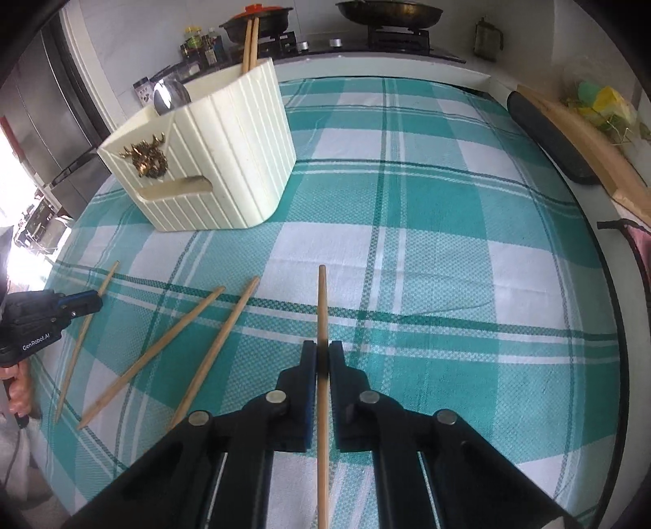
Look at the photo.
> Give the 3D distance separating the surface at <338, 335> and the surface at <333, 347>. Report lengths in metres. Tell me briefly.
approx 0.044 m
> What distance is the surface at <223, 378> from the camera at, in metres? Tell me briefly.
Depth: 0.154 m.
> how far away is the surface at <333, 347> from the camera in this shot
Report lengths in metres. Tell me briefly.
Maybe 0.116 m.
> What's the distance from my viewpoint to the surface at <383, 74>, in metres? Answer in a sentence.
Its depth is about 0.392 m.
> Which object has the greater depth, the surface at <412, 132> or the surface at <403, 372>? Answer in a sentence.
The surface at <412, 132> is more distant.
> What's the distance between the surface at <159, 186> and the surface at <383, 74>, in metres? Tell me briefly.
Close to 0.507 m.
